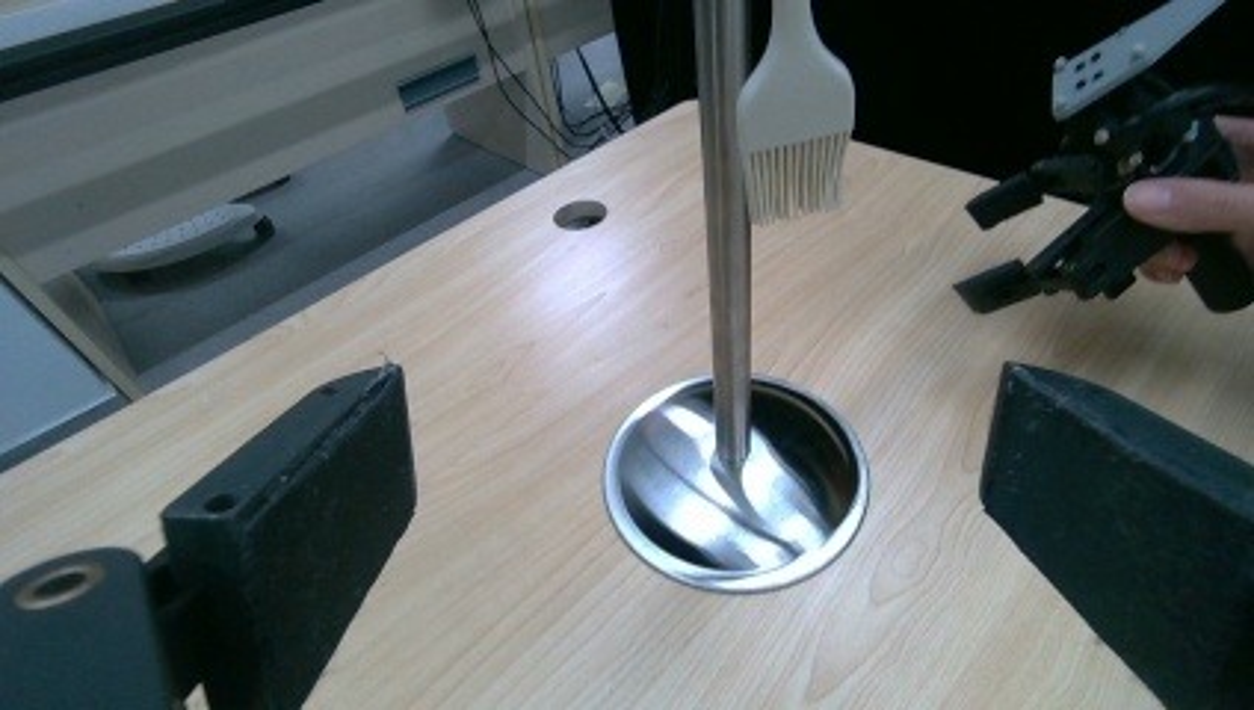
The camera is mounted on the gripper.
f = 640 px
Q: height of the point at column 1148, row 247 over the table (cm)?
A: It's 9.5 centimetres up.
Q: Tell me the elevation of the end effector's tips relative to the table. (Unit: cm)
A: The drop is 22.2 centimetres.
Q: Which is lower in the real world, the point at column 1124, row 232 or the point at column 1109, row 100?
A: It's the point at column 1124, row 232.
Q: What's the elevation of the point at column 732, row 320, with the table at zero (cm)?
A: Its height is 11.7 centimetres.
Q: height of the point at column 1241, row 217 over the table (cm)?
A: It's 11.9 centimetres up.
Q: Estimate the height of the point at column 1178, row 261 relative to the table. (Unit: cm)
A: Its height is 7.8 centimetres.
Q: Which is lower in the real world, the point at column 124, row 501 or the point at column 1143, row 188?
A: The point at column 124, row 501 is lower.
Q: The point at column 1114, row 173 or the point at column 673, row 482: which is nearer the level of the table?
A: It's the point at column 673, row 482.
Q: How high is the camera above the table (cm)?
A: It's 30.5 centimetres up.
